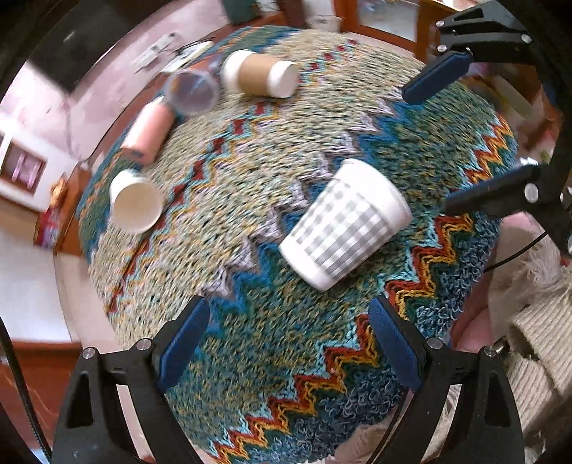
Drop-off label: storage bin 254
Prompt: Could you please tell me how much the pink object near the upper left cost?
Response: Sorry, I can't tell from the photo.

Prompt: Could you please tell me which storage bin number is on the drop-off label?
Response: Bin 254.

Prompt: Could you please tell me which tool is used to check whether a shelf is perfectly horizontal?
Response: A spirit level.

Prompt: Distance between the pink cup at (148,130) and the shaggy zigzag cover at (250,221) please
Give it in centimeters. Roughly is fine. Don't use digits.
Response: Twenty-three centimetres.

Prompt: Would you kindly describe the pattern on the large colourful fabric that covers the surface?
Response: It has zigzag stripes in several colours.

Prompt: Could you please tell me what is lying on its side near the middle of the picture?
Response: It is a cup with a grey and white design.

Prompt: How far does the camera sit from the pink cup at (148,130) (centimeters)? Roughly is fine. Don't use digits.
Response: Twenty-six centimetres.

